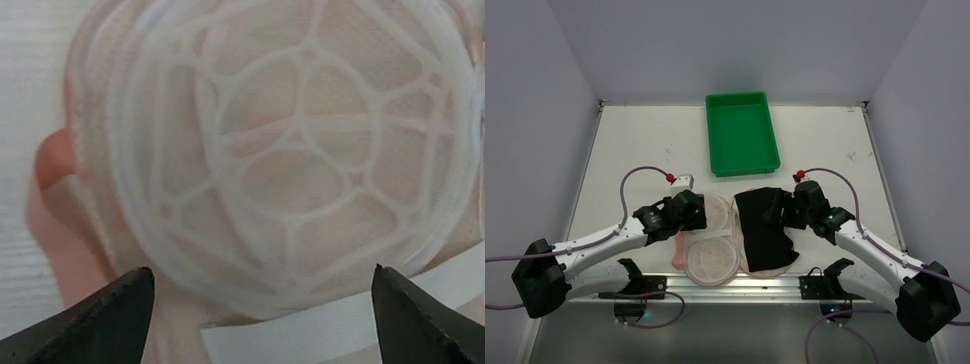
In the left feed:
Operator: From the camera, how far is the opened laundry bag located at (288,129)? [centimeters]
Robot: about 20.9 cm
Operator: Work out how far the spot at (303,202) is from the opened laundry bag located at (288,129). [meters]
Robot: about 0.033 m
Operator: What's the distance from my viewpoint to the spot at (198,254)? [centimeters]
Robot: about 21.1 cm
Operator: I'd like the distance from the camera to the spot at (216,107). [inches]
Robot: about 8.0 in
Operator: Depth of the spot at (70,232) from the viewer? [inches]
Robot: about 7.9 in
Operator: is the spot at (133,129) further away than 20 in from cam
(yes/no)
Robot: no
